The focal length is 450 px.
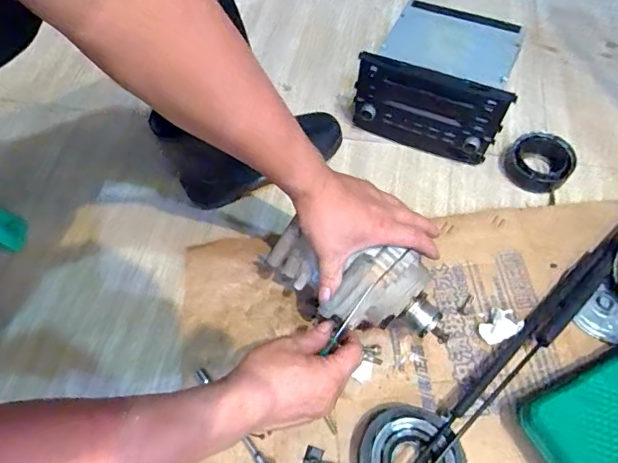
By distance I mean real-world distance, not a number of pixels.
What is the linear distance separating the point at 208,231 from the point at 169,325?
5.59 inches

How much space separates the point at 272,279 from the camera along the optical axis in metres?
0.59

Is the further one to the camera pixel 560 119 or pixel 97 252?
pixel 560 119

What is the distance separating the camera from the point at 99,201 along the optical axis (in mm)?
689

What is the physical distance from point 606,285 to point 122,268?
0.63 meters

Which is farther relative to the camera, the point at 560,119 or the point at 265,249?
the point at 560,119

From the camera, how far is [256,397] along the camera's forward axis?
0.36 m

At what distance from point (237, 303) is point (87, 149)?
1.309 feet

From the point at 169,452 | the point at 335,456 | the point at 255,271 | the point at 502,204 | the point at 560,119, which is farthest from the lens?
the point at 560,119

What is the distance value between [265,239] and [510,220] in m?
0.34

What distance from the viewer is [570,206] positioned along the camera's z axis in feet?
2.10

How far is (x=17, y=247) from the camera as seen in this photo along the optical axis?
2.045 ft

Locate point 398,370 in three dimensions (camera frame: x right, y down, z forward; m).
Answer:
(0.105, 0.163, 0.534)

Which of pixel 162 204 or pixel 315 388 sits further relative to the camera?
pixel 162 204

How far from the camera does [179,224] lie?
0.65m

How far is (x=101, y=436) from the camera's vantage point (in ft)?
0.96

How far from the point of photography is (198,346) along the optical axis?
0.55 m

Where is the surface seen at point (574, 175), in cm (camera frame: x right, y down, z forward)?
(38.4, -8.1, 66.7)

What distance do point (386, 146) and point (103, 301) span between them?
1.534 feet

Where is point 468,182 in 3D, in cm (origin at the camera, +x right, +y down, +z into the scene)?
(23.9, -7.3, 68.7)

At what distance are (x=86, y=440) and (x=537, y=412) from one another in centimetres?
40.3

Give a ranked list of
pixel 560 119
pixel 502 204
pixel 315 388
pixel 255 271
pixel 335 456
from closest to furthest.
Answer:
pixel 315 388 → pixel 335 456 → pixel 255 271 → pixel 502 204 → pixel 560 119

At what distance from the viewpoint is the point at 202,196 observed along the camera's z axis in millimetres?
618
